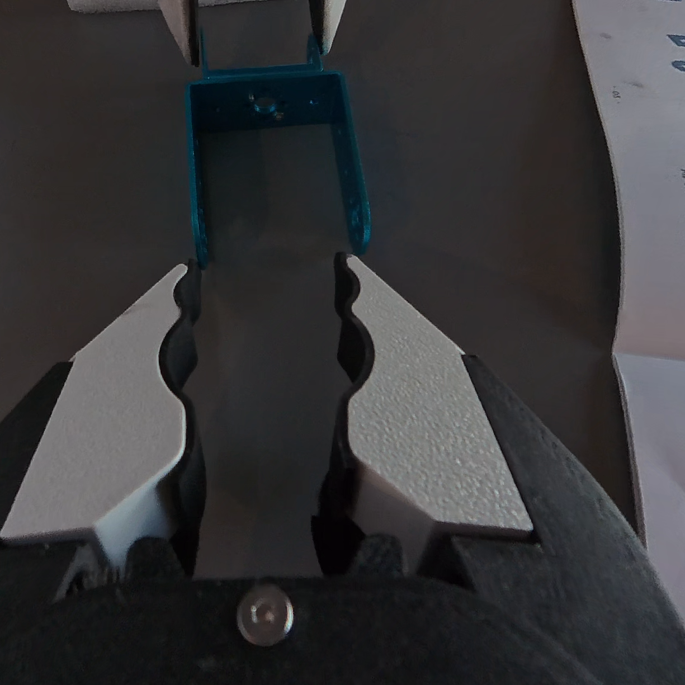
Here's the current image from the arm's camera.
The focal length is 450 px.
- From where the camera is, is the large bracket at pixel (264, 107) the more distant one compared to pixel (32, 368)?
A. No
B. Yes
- B.
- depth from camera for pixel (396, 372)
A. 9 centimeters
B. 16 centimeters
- A.
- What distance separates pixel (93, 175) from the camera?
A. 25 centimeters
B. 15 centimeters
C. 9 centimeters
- B.
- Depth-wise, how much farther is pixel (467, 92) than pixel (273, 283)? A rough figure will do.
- 3 centimeters
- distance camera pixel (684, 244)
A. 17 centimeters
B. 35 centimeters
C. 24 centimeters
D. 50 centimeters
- A.
